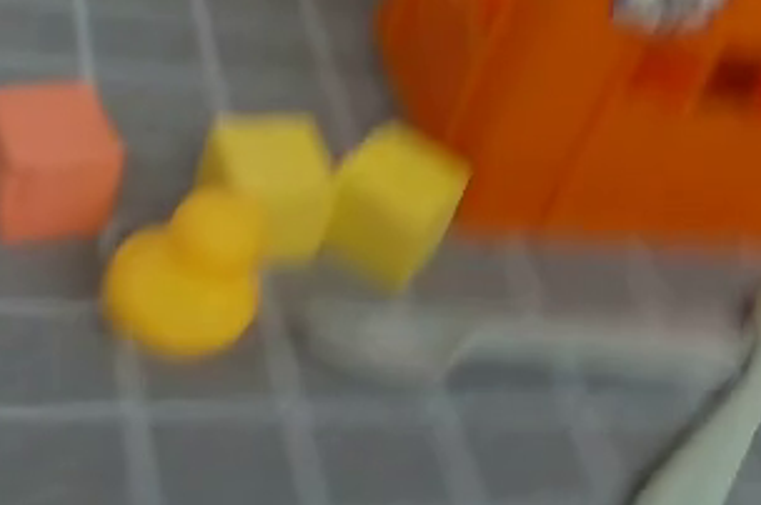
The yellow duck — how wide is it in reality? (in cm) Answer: 4.6 centimeters
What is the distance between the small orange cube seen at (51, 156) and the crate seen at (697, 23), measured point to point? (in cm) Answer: 20.9 centimeters
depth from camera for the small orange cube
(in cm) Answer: 47.0 centimeters
